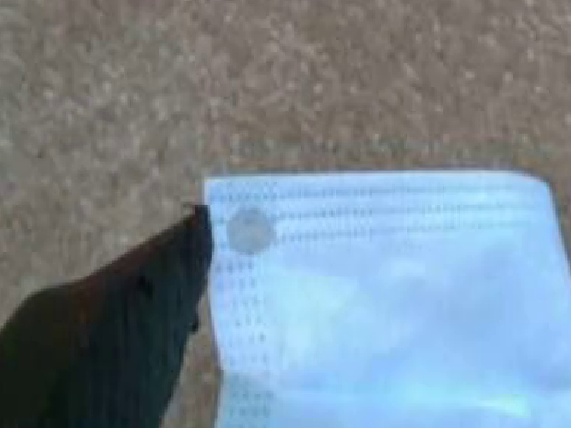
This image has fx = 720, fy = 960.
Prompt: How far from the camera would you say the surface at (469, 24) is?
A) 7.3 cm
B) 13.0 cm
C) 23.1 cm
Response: C) 23.1 cm

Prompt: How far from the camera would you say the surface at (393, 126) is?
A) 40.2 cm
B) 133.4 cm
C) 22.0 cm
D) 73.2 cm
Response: C) 22.0 cm

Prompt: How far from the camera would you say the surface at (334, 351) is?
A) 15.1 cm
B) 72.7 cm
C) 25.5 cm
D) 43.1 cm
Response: A) 15.1 cm

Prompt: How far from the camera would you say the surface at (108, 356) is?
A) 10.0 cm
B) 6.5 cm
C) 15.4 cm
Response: A) 10.0 cm

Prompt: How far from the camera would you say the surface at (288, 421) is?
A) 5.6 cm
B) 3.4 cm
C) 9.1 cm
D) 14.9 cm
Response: D) 14.9 cm

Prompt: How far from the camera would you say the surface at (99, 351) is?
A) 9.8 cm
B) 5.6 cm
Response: A) 9.8 cm

